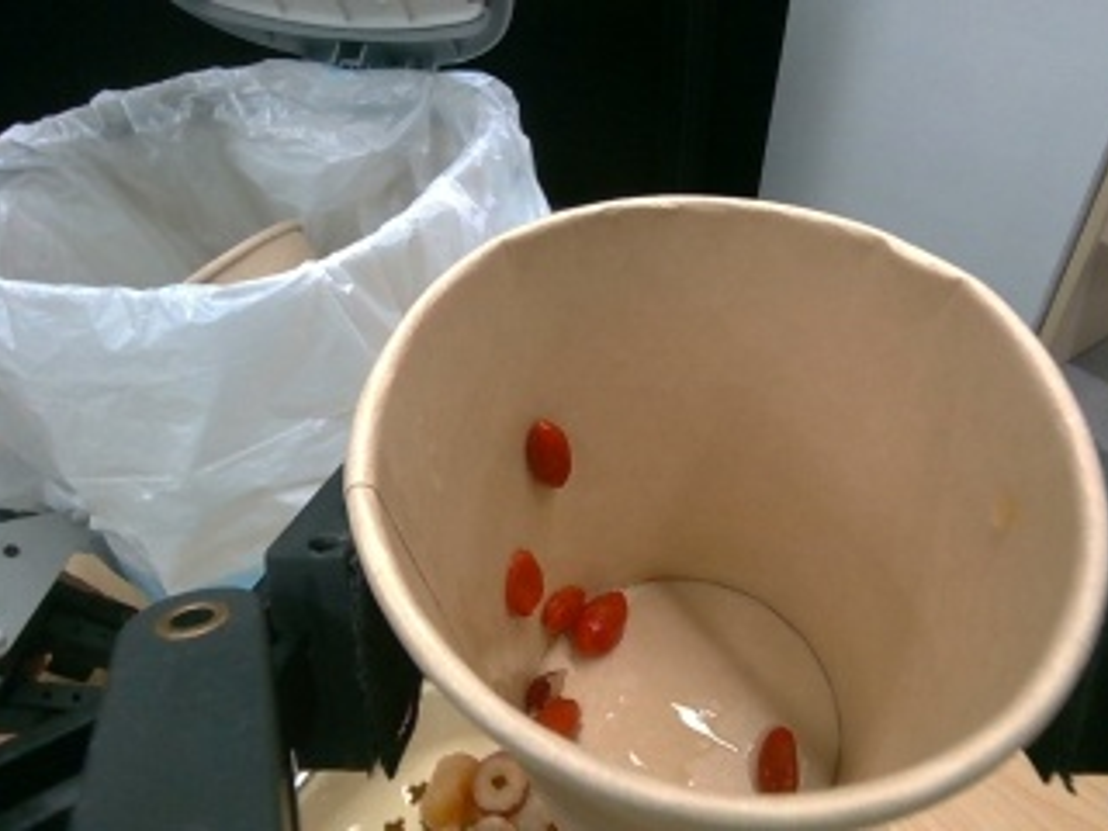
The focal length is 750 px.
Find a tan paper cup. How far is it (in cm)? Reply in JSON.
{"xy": [805, 396], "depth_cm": 12.4}
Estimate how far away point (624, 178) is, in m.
1.59
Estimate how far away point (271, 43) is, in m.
0.36
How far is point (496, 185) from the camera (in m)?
0.28
